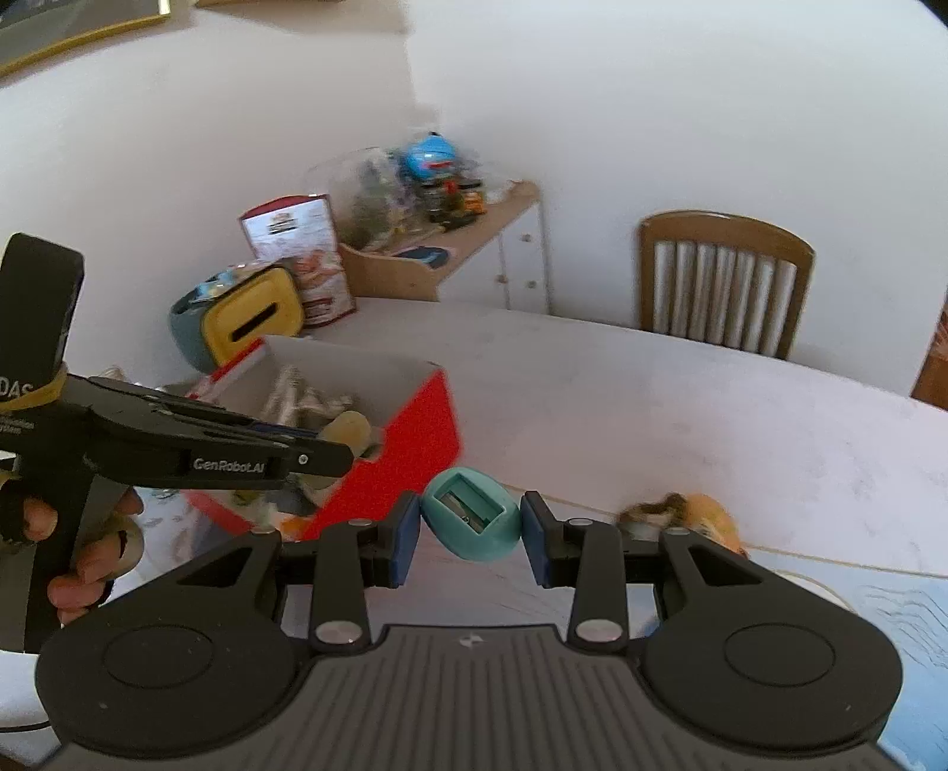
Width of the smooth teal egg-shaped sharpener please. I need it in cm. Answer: 3.3 cm
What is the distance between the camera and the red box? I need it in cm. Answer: 37.1 cm
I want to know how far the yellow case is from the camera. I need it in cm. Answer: 62.8 cm
